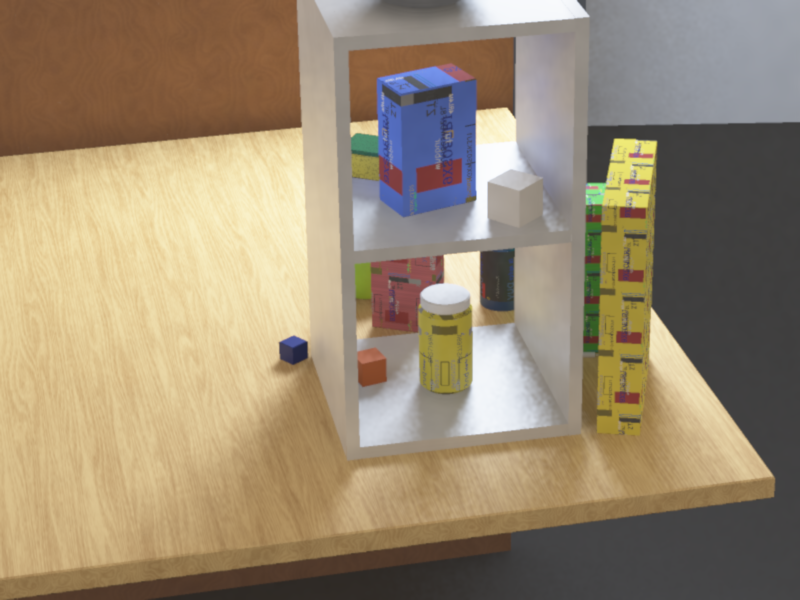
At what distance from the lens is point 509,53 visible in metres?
3.76

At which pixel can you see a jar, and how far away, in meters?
[445, 339], 2.817 meters

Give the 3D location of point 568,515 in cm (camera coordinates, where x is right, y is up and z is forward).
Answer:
(20.0, -25.6, 265.2)

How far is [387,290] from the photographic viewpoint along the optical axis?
9.965ft

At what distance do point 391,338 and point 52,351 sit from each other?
0.46 metres

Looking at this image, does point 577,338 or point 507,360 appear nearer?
point 577,338

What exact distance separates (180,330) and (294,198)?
0.47 metres

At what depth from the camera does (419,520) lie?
8.589ft

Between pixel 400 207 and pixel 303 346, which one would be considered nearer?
pixel 400 207

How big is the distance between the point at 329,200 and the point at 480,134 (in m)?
1.06

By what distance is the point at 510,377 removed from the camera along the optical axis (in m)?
2.90

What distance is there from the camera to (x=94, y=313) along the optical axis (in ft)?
10.25

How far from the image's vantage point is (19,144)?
3644mm

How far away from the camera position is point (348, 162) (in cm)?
257.3

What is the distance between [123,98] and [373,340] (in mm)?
862

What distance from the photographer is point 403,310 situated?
3.04 meters

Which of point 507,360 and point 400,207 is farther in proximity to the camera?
point 507,360

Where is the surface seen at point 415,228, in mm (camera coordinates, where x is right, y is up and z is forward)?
(19, 86, 2679)
